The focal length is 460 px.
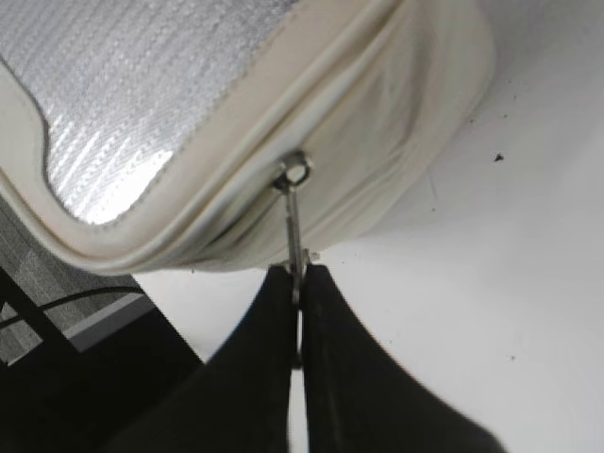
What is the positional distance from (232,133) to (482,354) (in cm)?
14.9

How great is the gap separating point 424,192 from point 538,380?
89mm

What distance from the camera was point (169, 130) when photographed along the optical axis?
0.121 metres

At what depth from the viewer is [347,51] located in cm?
11.0

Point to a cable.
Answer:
[94,292]

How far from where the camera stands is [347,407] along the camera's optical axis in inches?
2.52

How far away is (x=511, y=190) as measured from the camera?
7.63 inches

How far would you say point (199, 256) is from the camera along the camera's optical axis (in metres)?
0.128

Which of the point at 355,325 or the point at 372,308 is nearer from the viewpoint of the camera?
the point at 355,325

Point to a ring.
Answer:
(297, 170)

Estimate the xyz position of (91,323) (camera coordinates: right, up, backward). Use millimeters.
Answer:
(-306, -164, -671)

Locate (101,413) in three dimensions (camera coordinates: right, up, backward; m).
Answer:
(-0.211, -0.213, -0.487)

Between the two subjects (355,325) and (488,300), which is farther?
(488,300)

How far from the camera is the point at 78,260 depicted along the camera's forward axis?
0.412 feet

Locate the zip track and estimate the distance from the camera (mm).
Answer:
(237,189), 116 mm

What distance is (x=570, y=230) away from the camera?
18.5 centimetres

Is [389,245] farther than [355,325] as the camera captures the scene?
Yes

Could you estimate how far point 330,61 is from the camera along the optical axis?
0.110 m

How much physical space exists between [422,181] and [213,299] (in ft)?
0.425

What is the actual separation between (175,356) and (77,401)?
0.379 feet
